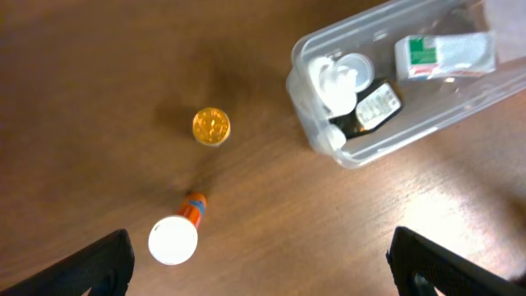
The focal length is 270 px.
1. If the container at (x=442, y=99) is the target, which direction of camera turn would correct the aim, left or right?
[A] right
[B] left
A
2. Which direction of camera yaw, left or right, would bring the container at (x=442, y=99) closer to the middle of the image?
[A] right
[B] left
A
